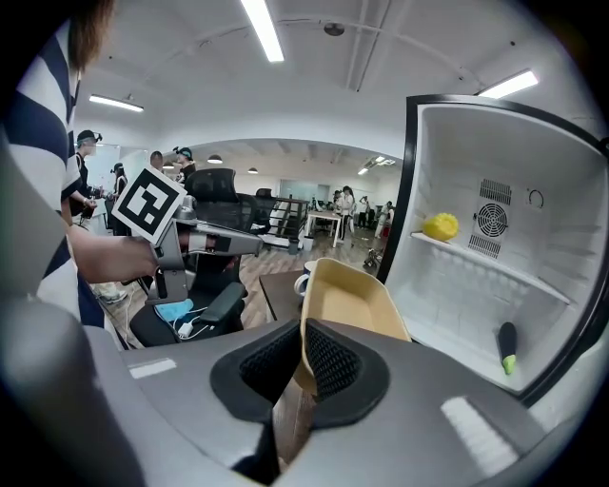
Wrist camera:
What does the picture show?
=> A wide-angle view from a gripper shows a tan tray near its jaws, a small open fridge on the right, and people and chairs in a large room behind.
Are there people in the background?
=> Yes, several.
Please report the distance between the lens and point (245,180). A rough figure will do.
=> 417 cm
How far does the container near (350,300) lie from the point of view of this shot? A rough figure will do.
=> 19 cm
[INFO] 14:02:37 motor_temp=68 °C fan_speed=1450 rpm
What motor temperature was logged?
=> The logged motor temperature was 68 °C.
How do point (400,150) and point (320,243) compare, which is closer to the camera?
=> point (400,150)
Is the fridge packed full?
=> No, it is mostly empty.
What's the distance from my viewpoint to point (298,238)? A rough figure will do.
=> 299 cm
